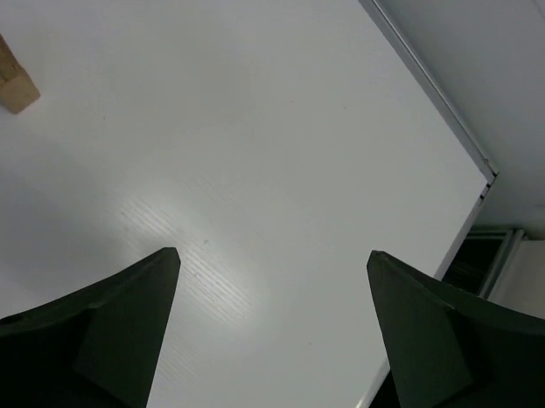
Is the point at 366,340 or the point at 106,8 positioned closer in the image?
the point at 106,8

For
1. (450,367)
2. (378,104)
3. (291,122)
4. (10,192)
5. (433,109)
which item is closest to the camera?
(450,367)

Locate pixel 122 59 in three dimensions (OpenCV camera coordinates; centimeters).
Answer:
(-15.9, -15.4, 36.7)

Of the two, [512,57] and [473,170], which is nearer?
[512,57]

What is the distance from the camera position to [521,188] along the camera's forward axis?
67.4cm

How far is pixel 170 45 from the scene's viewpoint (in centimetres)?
38.9

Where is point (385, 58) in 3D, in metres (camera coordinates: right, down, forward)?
(0.173, -0.223, 0.526)

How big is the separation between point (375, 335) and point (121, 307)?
0.45m

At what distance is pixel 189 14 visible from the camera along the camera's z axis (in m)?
0.40

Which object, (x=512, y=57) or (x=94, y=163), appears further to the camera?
(x=512, y=57)

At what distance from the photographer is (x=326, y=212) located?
0.46 metres

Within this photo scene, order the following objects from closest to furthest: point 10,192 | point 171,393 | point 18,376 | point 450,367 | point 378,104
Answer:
point 18,376 < point 450,367 < point 10,192 < point 171,393 < point 378,104

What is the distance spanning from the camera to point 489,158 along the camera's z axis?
65.3 centimetres

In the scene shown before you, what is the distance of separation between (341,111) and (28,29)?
1.196 feet

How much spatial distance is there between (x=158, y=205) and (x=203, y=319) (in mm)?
134

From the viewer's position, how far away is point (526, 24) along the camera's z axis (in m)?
0.47

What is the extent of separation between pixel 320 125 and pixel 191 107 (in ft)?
0.56

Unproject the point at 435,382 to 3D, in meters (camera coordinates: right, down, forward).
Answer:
(0.042, 0.046, 0.086)

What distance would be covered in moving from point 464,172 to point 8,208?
630 mm

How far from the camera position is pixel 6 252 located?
313 millimetres

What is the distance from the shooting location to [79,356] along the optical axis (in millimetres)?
75

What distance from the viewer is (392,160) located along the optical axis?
51.2 centimetres

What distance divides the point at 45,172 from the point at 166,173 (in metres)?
0.11
